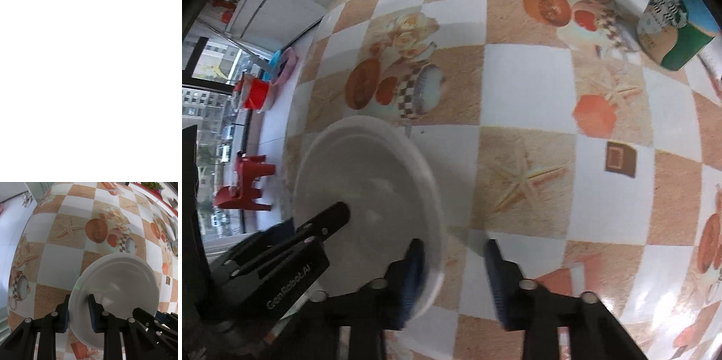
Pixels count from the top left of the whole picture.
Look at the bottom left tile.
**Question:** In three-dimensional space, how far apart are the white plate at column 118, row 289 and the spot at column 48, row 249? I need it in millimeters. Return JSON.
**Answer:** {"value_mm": 135}

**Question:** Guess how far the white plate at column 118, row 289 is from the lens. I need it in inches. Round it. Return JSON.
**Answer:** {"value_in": 5}

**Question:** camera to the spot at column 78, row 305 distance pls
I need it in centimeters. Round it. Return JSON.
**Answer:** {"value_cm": 10}

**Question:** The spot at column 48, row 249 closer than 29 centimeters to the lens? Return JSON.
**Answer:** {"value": true}

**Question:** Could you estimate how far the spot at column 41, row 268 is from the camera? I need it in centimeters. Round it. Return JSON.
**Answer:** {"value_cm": 13}

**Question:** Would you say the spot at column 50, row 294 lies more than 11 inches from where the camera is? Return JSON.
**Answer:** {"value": false}

